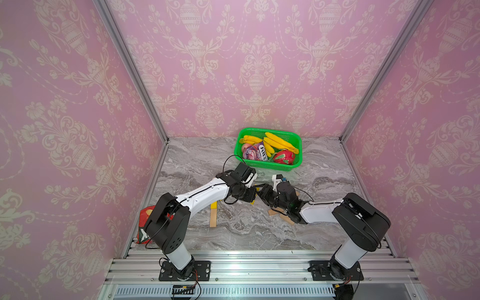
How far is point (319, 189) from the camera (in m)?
0.998
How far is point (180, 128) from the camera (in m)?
1.212
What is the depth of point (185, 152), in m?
1.157
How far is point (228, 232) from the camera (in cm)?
85.6
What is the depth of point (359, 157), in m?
1.108
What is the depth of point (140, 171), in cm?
98.5
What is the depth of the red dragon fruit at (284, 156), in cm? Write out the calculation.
True size ≈ 11.5 cm
Endpoints: (274, 154), (295, 158)
Apparent size = √((295 - 274)² + (158 - 154)²) = 21 px
Focal length ≈ 190 px
Depth = focal length · true size / apparent size = 190 · 11.5 / 21 = 104.0 cm
